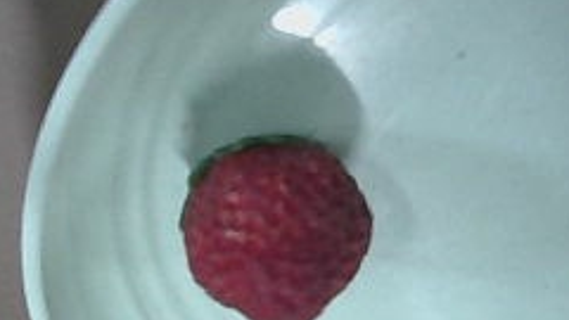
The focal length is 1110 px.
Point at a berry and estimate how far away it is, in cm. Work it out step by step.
Pixel: (278, 214)
Opposite edges: (205, 159), (338, 291)
Apparent size = sqrt((338 - 205)^2 + (291 - 159)^2) = 187 px
Actual size ≈ 3.2 cm
Distance from the camera = focal length * actual size / apparent size = 1110 * 3.2 / 187 = 19.0 cm
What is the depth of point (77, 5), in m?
0.185
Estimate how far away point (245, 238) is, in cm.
17.9
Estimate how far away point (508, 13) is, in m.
0.182
